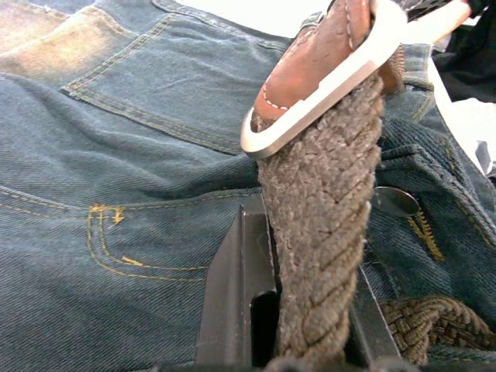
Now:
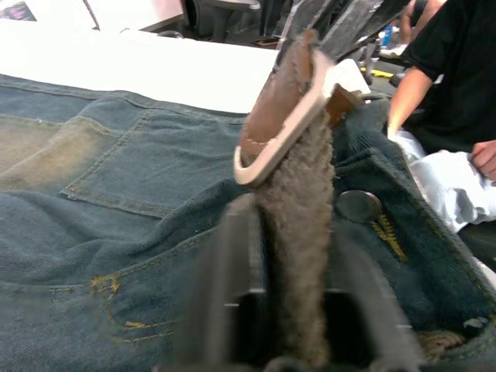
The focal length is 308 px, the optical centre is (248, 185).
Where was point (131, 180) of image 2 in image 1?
[141, 88]
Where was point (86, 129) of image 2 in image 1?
[97, 22]
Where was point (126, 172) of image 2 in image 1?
[137, 78]
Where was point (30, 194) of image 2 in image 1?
[26, 83]
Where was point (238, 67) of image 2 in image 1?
out of view
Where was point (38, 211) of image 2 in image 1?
[33, 103]
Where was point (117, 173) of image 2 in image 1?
[127, 77]
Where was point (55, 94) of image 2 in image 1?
out of view
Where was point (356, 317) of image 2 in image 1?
on the gripper
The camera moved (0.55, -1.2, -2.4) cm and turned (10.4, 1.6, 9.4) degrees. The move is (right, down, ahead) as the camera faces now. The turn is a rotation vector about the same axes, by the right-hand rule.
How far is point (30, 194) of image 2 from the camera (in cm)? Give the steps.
Match in image 1: (26, 83)
Lens distortion: small
Corrected for the turn = (26, 83) rotated by (-10.4, -1.6, -9.4) degrees = (11, 178)
Parallax in x = 11 − 30 = -19 px
Pixels from centre = 11 − 248 = -237 px
Depth = (focal length × move right − pixels from centre × move ahead) ÷ parallax = (308 × 0.55 − (-237) × (-2.4)) ÷ (-19) = (169.4 − 568.8) ÷ (-19) = -399.4 ÷ (-19) = 21.0 cm
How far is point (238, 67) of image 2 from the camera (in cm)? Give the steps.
Match in image 1: out of view, so can't triangulate
Depth ≈ 45.5 cm
